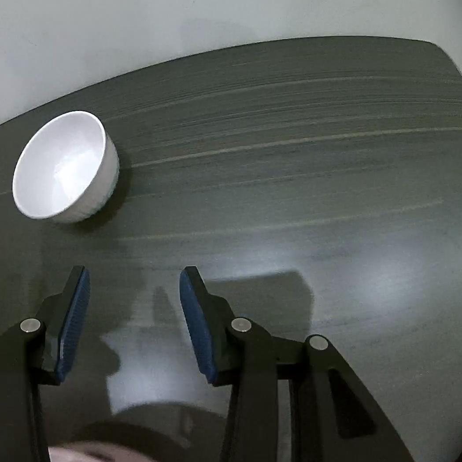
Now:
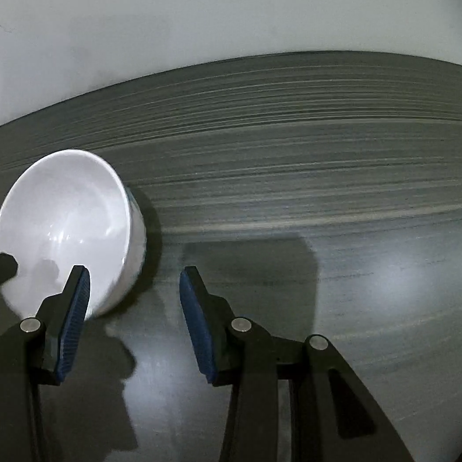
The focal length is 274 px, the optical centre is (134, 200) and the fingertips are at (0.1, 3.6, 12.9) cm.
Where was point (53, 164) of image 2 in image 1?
[58, 130]
